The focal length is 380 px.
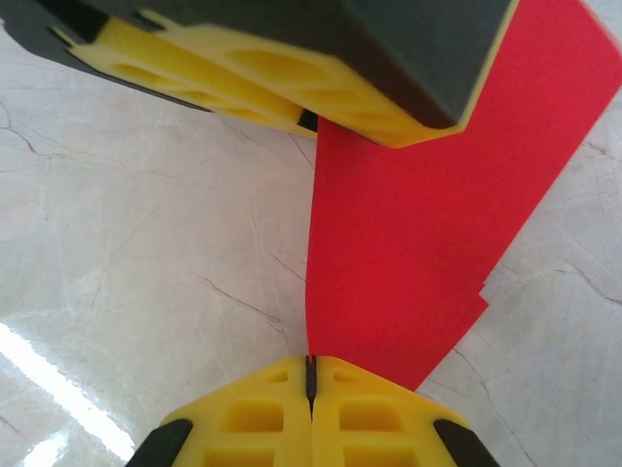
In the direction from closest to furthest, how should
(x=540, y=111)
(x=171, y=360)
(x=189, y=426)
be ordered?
(x=189, y=426)
(x=171, y=360)
(x=540, y=111)

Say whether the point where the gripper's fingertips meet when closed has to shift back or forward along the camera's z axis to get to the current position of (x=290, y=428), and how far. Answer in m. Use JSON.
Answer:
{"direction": "back", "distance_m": 0.033}

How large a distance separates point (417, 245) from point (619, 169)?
0.275 ft

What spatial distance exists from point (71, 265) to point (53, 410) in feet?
0.133

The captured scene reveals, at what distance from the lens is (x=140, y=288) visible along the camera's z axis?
11.4 centimetres

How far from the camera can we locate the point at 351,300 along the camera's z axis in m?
0.117

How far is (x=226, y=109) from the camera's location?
0.085 m

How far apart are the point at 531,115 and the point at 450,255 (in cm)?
5.8

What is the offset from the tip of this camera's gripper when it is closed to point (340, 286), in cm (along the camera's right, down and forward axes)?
(0.9, -1.9, 2.4)

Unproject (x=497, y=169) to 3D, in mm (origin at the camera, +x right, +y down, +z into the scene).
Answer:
(64, -22, 127)

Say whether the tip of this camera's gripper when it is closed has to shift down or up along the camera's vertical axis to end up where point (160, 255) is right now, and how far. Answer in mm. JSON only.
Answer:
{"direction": "up", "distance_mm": 29}

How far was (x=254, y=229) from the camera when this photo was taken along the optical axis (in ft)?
0.395

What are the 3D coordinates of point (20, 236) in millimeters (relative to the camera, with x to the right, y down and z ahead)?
(-86, 1, 114)

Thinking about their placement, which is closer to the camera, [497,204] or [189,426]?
[189,426]

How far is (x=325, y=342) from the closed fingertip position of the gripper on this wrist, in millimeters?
23

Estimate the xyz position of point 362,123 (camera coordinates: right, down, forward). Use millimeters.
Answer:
(10, -19, 66)

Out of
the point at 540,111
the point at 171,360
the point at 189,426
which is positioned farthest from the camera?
the point at 540,111

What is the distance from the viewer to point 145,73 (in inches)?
2.61

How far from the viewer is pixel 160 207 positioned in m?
0.119

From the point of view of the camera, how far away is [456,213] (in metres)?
0.124

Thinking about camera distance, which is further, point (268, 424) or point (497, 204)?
point (497, 204)

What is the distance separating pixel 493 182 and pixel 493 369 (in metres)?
0.060

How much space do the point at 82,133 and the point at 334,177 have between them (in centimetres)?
8.2

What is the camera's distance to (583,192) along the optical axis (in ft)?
0.438

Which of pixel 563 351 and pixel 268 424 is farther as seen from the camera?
pixel 563 351

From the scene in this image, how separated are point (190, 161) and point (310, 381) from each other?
0.081m

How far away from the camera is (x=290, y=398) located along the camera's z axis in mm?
70
